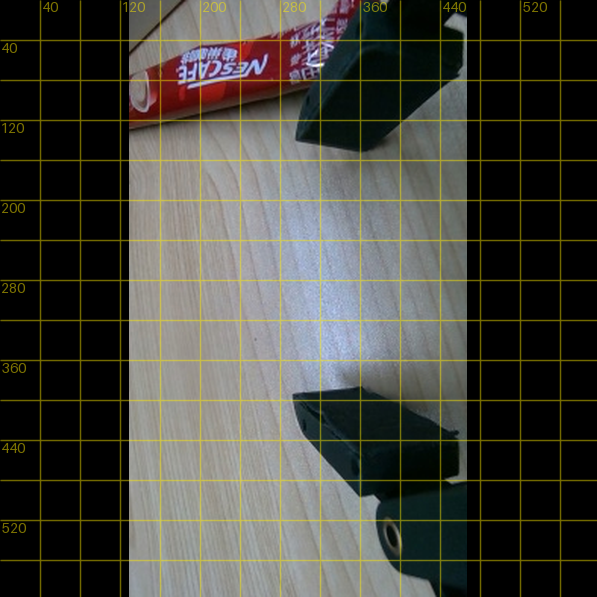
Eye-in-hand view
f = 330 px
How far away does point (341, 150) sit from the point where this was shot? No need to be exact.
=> 11 cm
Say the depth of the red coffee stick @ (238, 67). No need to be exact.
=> 11 cm
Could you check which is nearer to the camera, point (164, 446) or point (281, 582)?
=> Point (281, 582)
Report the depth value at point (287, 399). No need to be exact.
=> 12 cm
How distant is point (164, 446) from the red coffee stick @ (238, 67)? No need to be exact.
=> 16 cm
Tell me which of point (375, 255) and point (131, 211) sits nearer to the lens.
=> Point (375, 255)
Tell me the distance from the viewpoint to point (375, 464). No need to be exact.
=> 6 cm
